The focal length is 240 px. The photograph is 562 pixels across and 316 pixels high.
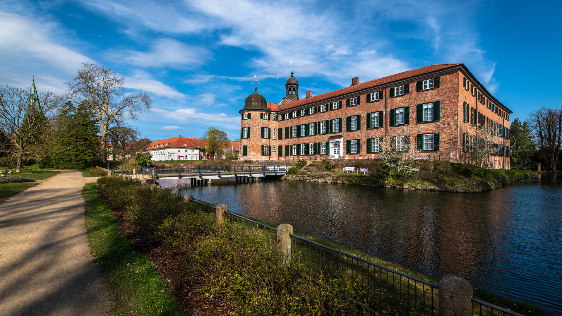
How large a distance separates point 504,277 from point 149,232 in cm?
833

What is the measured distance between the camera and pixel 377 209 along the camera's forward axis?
12.7 m

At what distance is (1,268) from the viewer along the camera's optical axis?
4.37 m

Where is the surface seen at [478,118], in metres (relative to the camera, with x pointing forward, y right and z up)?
(27.06, 22.27, 4.45)

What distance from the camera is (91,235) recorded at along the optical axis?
6160mm

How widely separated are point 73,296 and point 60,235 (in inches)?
145

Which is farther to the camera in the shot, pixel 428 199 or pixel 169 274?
pixel 428 199

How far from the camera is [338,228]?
367 inches

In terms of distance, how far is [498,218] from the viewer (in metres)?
10.4

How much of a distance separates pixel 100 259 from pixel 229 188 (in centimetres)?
1870

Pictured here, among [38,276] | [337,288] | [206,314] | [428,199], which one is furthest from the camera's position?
[428,199]

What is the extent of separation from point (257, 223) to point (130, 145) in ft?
205

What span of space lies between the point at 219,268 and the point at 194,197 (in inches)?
605

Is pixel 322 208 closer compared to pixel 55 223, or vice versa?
pixel 55 223

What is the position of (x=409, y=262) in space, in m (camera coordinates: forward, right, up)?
(6.30, 3.37, -2.76)

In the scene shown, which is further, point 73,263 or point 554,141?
point 554,141

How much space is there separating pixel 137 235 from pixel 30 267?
1978 mm

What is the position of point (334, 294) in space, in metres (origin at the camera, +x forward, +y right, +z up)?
(2.60, 0.58, -1.48)

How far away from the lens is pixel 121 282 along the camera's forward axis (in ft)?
13.0

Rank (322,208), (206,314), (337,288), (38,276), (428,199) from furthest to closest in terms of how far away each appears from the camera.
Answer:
(428,199), (322,208), (38,276), (206,314), (337,288)

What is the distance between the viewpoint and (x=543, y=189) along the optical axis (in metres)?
19.2

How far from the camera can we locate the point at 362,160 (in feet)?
94.5

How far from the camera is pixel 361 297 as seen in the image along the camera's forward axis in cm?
355
